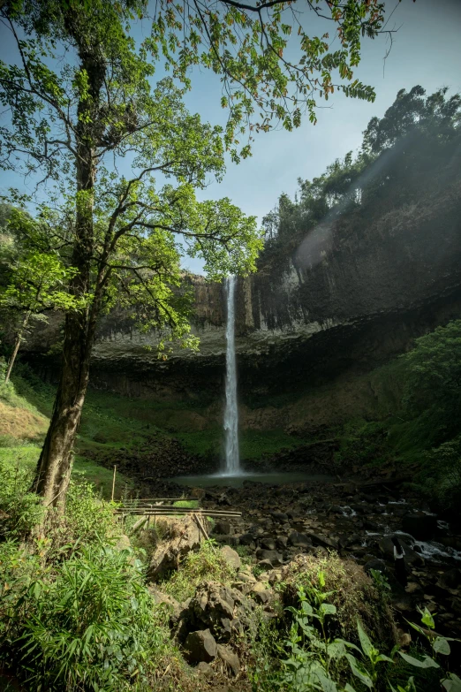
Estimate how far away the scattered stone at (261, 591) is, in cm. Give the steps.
Edge pixels: (253, 585), (269, 601)
Actual size ≈ 28.9 cm
Size in the image = √((269 - 253)² + (601 - 585)²) = 23 px
Focal length ≈ 290 px
Depth = focal length × actual size / size in the image = 290 × 28.9 / 23 = 364.4 cm
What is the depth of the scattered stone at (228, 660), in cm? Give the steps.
Edge pixels: (217, 644), (239, 673)
Actual size ≈ 33.8 cm
Size in the image = √((239 - 217)² + (673 - 644)²) = 36 px
Depth = focal length × actual size / size in the image = 290 × 33.8 / 36 = 272.3 cm
